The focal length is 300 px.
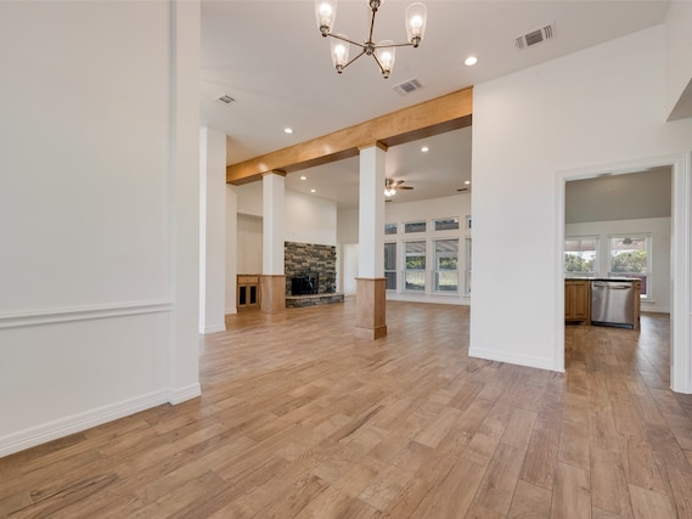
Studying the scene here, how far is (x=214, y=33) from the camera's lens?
2.98 metres

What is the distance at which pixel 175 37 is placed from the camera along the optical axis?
241 centimetres

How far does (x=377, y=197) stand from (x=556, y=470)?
12.1 feet

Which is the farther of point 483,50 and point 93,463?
point 483,50

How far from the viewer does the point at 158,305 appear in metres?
2.39

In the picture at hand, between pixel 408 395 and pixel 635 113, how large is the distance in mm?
3299

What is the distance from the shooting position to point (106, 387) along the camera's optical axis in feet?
7.09

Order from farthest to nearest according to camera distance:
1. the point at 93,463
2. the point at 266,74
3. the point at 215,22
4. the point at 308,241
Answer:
the point at 308,241
the point at 266,74
the point at 215,22
the point at 93,463

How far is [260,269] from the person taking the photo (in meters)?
8.88

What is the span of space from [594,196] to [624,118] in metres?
5.39

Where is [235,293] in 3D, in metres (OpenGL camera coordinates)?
(-2.45, -0.77, -6.95)

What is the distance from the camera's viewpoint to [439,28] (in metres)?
2.74

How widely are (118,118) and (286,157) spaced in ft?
12.5

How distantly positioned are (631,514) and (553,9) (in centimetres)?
347

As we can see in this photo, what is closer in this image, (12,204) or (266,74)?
(12,204)

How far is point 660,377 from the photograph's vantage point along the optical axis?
2.84 meters

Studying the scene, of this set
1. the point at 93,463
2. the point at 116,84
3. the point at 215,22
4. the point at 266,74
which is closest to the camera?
the point at 93,463

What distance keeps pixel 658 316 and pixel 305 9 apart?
28.8ft

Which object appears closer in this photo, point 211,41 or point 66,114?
point 66,114

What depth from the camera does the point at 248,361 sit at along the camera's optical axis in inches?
137

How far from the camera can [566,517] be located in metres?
1.27

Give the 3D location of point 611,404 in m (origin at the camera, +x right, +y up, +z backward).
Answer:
(2.13, -1.16, -2.32)

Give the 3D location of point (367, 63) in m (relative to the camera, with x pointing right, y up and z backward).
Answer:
(0.25, 2.11, -3.27)
